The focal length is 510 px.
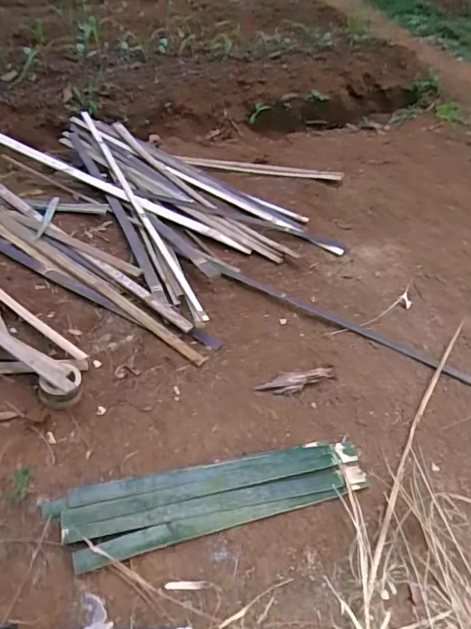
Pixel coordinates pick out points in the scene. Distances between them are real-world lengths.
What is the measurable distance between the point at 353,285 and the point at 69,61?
6.165 feet

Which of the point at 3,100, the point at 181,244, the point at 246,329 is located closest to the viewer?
the point at 246,329

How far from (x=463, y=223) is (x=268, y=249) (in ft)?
2.410

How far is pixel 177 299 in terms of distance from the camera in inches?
47.81

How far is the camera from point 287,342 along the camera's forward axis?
117.4cm

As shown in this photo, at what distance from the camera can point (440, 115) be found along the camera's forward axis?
2.478 meters

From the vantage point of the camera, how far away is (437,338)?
4.114 ft

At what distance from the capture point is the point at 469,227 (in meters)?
1.694

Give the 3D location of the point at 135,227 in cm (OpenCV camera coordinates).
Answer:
(-27.9, -24.1, 141.2)

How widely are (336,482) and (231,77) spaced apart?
2199 millimetres

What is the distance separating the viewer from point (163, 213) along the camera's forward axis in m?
1.470

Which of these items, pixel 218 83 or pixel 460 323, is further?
pixel 218 83

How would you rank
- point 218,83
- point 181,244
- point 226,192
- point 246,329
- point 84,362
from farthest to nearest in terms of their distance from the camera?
point 218,83
point 226,192
point 181,244
point 246,329
point 84,362

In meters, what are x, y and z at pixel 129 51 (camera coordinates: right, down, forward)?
(-0.514, -1.268, 2.448)

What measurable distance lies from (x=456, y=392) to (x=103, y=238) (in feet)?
3.118

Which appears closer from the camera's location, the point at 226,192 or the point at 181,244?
the point at 181,244

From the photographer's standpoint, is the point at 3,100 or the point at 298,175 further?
the point at 3,100

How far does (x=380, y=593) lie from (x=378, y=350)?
0.544 meters

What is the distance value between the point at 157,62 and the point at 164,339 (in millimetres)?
1862

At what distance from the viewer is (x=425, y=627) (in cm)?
72.2

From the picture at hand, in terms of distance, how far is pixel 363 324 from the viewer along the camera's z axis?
126.0 cm

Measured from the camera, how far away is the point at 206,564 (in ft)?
2.462

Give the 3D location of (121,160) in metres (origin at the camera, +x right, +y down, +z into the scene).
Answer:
(-0.385, -0.519, 1.714)
